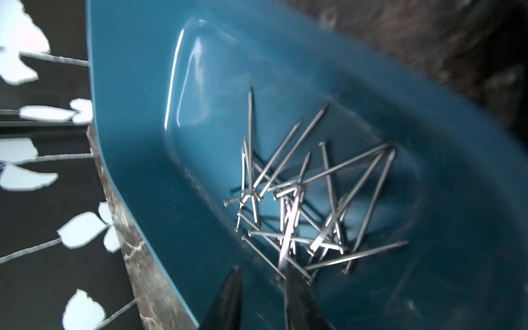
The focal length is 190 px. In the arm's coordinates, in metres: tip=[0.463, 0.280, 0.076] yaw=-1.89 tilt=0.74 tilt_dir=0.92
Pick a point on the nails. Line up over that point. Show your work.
Nails: at (299, 200)
Where the gripper would land: (308, 232)
Offset right in the image ~ -0.008 m
Offset up in the image ~ 0.022 m
Image right, in the arm's axes = (cos(yaw), sin(yaw)) = (cos(-1.89), sin(-1.89)) = (-0.314, -0.949)
Image up, in the arm's axes = (-sin(yaw), cos(yaw)) = (0.949, -0.314)
Move = offset right * image right + offset up * image up = -0.008 * (-0.314, -0.949) + 0.022 * (0.949, -0.314) = (0.023, 0.001) m
Target = tip + move = (0.463, 0.280) + (0.023, 0.001) = (0.486, 0.281) m
Distance to move = sqrt(0.023**2 + 0.001**2) = 0.023 m
Lined up before moving (within 0.02 m)? 0.023 >= 0.02, so no
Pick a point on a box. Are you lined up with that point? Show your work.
Box: at (136, 120)
Where the gripper would land: (308, 232)
Offset right in the image ~ -0.168 m
Offset up in the image ~ 0.071 m
Image right, in the arm's axes = (cos(yaw), sin(yaw)) = (cos(-1.89), sin(-1.89)) = (-0.314, -0.949)
Image up, in the arm's axes = (-sin(yaw), cos(yaw)) = (0.949, -0.314)
Move = offset right * image right + offset up * image up = -0.168 * (-0.314, -0.949) + 0.071 * (0.949, -0.314) = (0.120, 0.137) m
Target = tip + move = (0.463, 0.280) + (0.120, 0.137) = (0.583, 0.417) m
Distance to move = sqrt(0.120**2 + 0.137**2) = 0.182 m
Lined up (within 0.02 m)? 0.182 >= 0.02, so no
